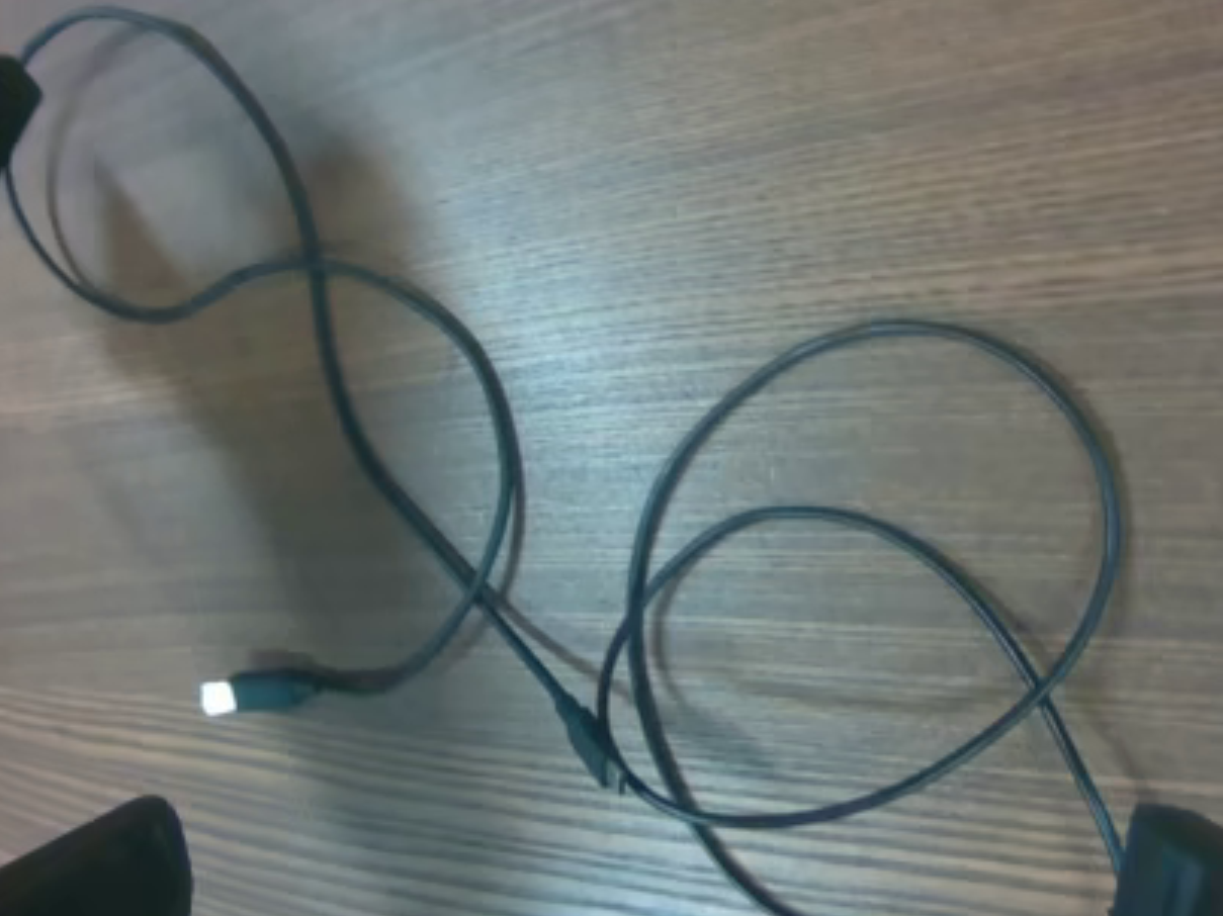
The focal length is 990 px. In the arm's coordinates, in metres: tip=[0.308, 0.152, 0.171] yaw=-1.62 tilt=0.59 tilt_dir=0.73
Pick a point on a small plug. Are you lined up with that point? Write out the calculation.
Small plug: at (268, 690)
Spot straight below the gripper: (963, 613)
Error right in the image ≈ -0.250 m
Error up in the image ≈ -0.045 m
Image right, in the arm's axes = (cos(yaw), sin(yaw)) = (cos(-1.62), sin(-1.62)) = (-0.049, -0.999)
Image up, in the arm's axes = (-sin(yaw), cos(yaw)) = (0.999, -0.049)
Move = error right · image right + error up · image up = -0.250 · (-0.049, -0.999) + (-0.045) · (0.999, -0.049) = (-0.033, 0.252) m
Goal = tip + move = (0.308, 0.152) + (-0.033, 0.252) = (0.275, 0.404) m
Distance to move = √((-0.033)² + 0.252²) = 0.254 m
Lined up (within 0.02 m)? 0.254 ≥ 0.02, so no
